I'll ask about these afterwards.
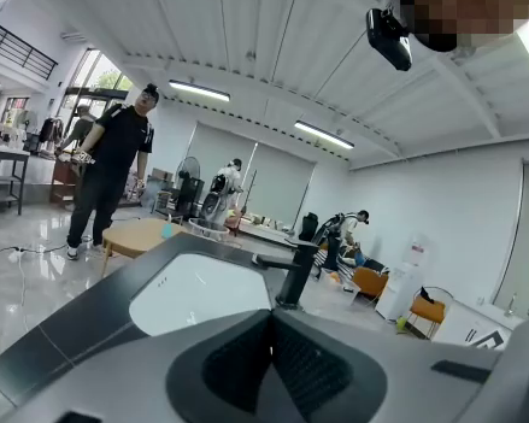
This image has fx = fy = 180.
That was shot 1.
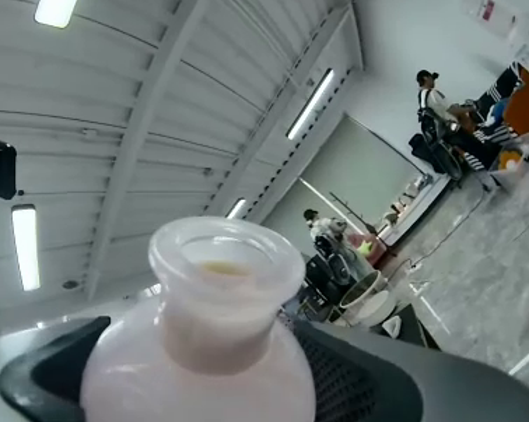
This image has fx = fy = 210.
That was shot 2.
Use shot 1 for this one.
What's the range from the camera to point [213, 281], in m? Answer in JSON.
{"estimate_m": 0.53}

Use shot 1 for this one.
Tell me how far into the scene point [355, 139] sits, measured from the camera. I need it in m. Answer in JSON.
{"estimate_m": 3.43}

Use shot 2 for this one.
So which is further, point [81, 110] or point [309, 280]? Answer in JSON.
{"estimate": "point [309, 280]"}

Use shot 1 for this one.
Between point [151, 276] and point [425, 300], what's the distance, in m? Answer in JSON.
{"estimate_m": 2.53}

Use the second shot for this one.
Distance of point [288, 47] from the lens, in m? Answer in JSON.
{"estimate_m": 2.38}

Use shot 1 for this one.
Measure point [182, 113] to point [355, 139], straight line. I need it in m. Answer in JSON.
{"estimate_m": 4.18}

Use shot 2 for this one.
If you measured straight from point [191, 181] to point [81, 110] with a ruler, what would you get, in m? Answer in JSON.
{"estimate_m": 1.69}

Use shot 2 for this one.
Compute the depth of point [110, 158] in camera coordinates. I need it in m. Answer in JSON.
{"estimate_m": 1.58}

